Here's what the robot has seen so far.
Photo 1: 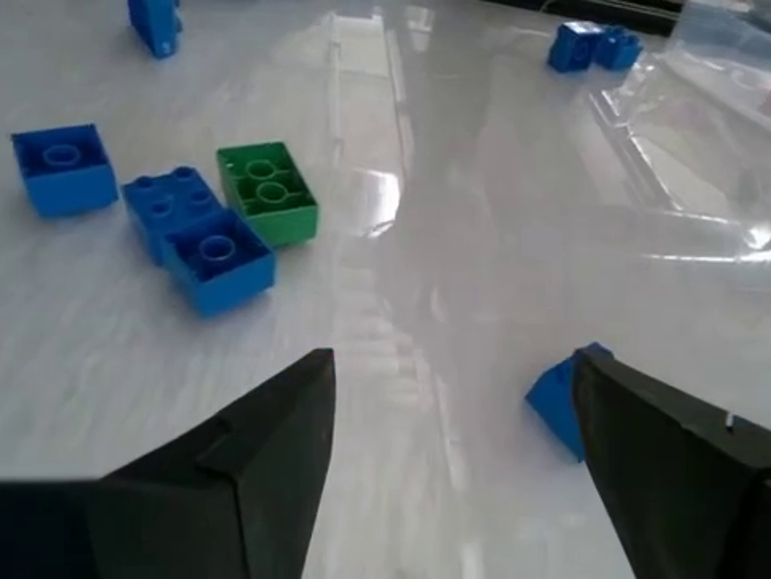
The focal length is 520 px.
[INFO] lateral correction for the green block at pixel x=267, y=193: Left: 6.8 centimeters.
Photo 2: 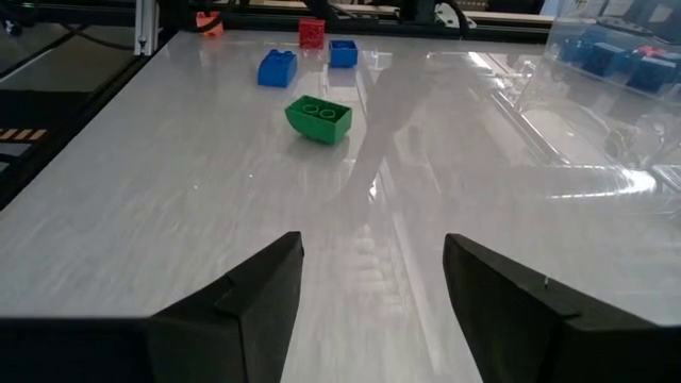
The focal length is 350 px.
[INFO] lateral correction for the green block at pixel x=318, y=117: Left.
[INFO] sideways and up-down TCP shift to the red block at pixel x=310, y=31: Left: 4.8 centimeters, up: 9.1 centimeters.
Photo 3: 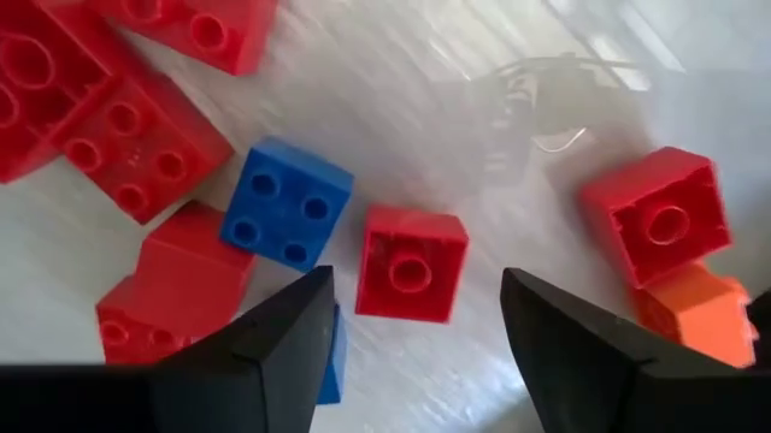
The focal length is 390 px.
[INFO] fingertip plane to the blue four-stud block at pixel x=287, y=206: 1.5 centimeters.
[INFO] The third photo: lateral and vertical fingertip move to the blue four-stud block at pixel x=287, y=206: Left: 3.9 centimeters, up: 1.7 centimeters.
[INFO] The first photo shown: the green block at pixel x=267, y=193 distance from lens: 22.8 centimeters.
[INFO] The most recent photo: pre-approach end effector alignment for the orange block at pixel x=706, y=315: Right: 9.5 centimeters, down: 1.9 centimeters.
